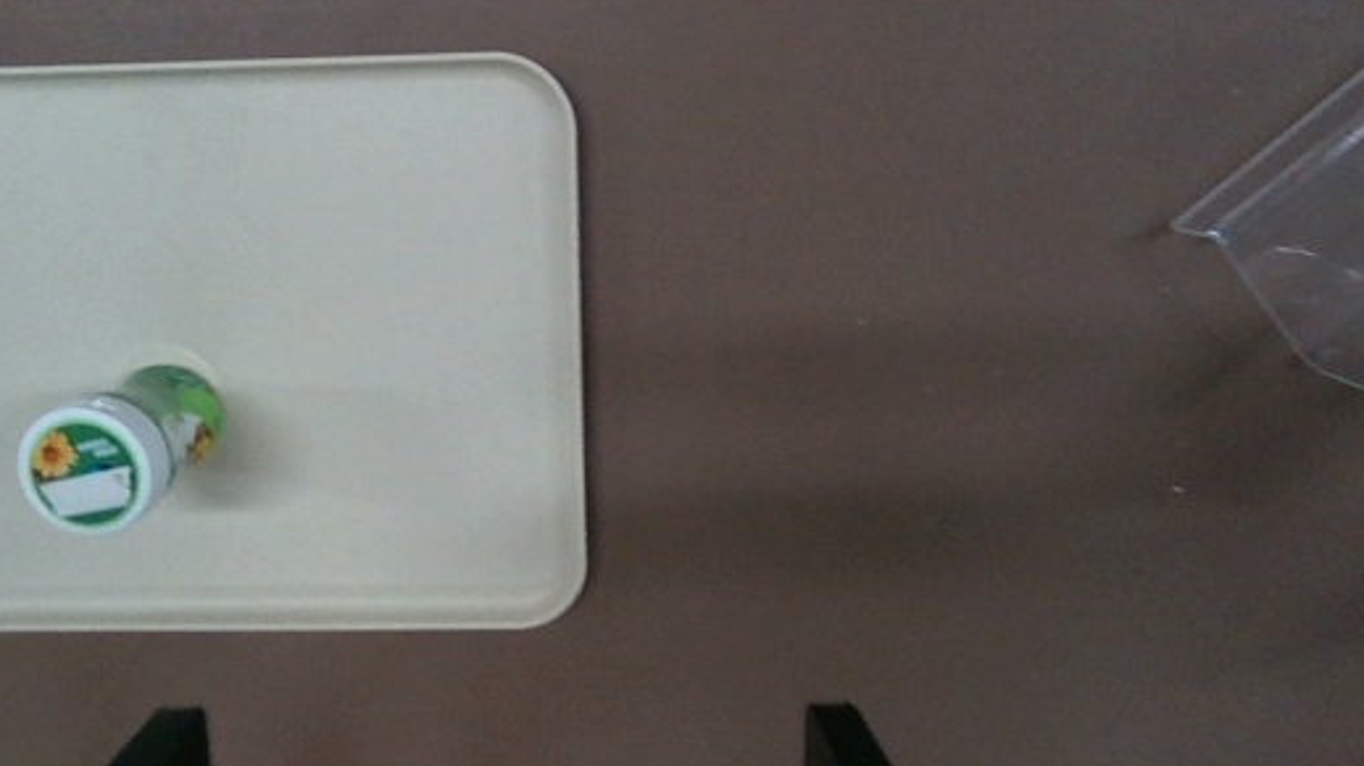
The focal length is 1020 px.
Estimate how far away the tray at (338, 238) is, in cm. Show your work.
Physical size: about 27.3 cm
Edges: (146, 67), (160, 628)
Apparent size = sqrt((160 - 146)^2 + (628 - 67)^2) = 561 px
Depth = focal length * physical size / apparent size = 1020 * 27.3 / 561 = 49.6 cm
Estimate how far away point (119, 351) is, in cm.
47.9
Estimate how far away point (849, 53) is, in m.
0.44
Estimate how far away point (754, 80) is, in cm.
44.3
